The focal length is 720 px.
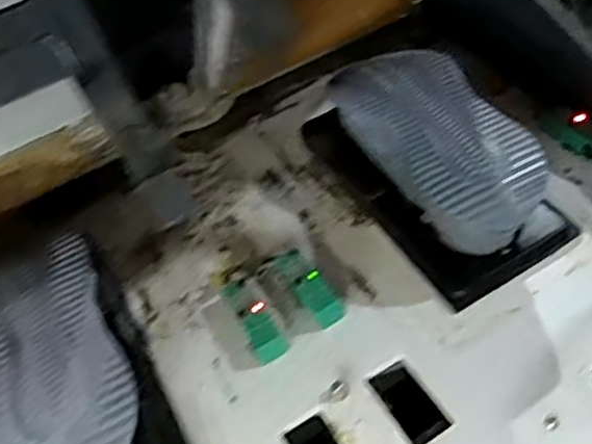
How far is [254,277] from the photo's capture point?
2.337 ft

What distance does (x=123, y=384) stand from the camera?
0.561m

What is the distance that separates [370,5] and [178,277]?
1.151 feet

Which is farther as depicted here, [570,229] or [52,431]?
[570,229]

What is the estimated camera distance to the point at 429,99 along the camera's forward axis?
678 mm

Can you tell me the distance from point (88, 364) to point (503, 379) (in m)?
0.321

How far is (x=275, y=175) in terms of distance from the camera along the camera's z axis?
32.10 inches

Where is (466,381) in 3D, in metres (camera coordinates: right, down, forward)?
(0.140, 0.129, 0.577)

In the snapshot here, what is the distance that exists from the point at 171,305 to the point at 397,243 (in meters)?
0.226

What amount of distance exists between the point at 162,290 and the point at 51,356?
16.6cm

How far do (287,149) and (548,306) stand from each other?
36.5cm

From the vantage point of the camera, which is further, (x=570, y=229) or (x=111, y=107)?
(x=570, y=229)

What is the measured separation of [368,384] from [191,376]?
158 millimetres

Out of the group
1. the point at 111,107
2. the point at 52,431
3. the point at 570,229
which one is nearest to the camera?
the point at 111,107

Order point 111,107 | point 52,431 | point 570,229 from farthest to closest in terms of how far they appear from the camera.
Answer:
point 570,229, point 52,431, point 111,107

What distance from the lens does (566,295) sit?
0.612 metres

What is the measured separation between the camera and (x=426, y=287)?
0.650 m

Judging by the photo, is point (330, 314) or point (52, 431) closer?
point (52, 431)

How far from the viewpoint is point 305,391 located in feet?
2.005

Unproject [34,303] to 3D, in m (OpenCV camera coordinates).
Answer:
(-0.208, 0.065, 0.623)

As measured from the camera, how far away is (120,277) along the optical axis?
2.491 ft

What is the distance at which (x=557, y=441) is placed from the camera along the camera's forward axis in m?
0.523

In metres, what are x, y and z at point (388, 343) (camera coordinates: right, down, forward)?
(0.082, 0.104, 0.621)
